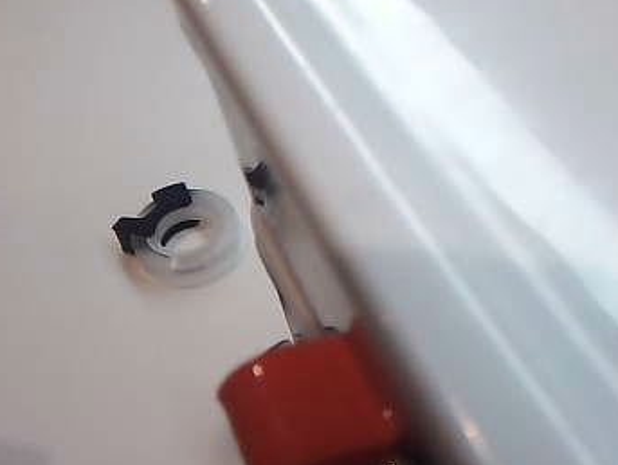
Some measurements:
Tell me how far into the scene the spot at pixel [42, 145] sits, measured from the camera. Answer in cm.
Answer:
48.2 centimeters
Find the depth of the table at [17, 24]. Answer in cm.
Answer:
56.6 centimeters
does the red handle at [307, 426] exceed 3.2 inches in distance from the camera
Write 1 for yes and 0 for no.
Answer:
0
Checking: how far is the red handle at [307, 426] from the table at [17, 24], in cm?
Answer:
56.6 centimeters
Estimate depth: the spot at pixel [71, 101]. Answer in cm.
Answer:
50.3 centimeters
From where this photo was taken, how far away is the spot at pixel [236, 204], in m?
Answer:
0.427 meters
